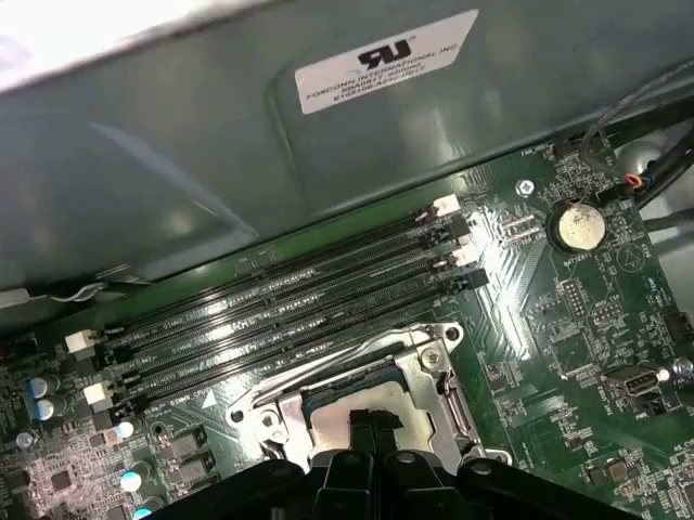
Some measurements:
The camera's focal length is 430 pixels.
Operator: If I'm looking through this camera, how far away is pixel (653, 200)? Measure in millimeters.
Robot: Roughly 200 millimeters from the viewpoint.
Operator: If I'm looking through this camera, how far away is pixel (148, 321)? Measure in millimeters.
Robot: Roughly 173 millimeters from the viewpoint.
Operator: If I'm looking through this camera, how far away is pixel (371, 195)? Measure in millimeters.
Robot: Roughly 174 millimeters from the viewpoint.
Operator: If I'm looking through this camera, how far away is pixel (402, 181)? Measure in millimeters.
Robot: Roughly 172 millimeters from the viewpoint.
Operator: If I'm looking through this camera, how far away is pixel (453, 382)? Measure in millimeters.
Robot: Roughly 172 millimeters from the viewpoint.
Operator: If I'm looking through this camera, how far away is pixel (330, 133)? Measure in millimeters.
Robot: Roughly 94 millimeters from the viewpoint.
